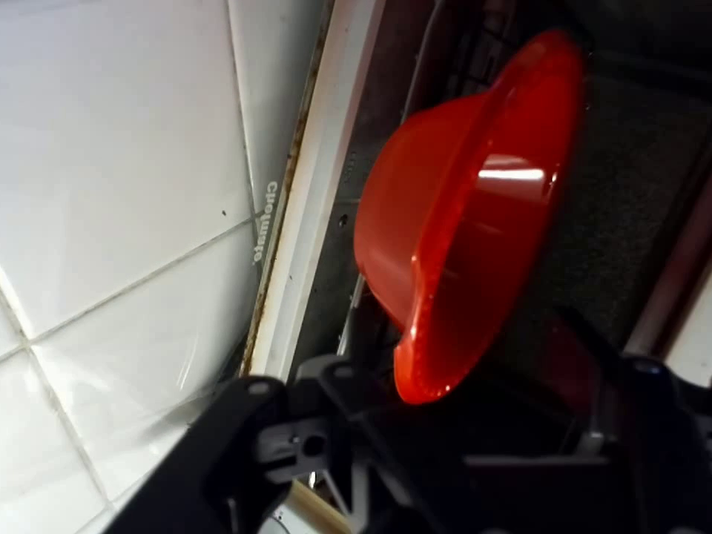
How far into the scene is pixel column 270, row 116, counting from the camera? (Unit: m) About 0.248 m.
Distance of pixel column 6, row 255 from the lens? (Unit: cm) Approximately 17.9 cm.
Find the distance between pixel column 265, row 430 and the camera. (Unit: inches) Looks like 4.2 in.
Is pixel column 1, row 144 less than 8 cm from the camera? No
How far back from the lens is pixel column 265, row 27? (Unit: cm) About 22.6 cm from the camera.
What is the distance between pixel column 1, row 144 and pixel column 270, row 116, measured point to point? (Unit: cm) About 11.2 cm apart.
